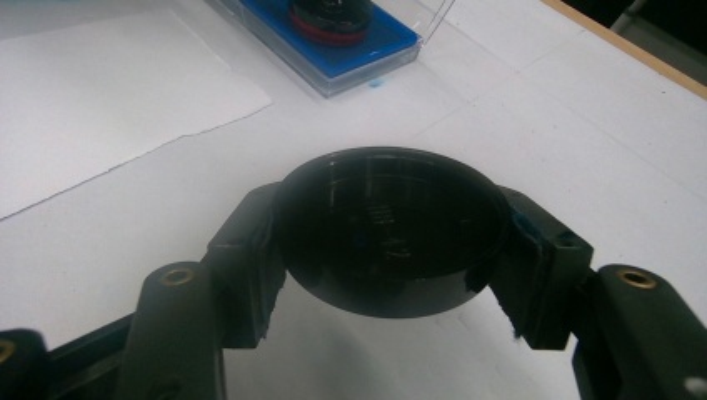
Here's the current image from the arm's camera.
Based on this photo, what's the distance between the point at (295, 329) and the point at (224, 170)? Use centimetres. About 8.0 cm
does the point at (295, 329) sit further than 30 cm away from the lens No
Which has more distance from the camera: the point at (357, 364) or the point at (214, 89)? The point at (214, 89)
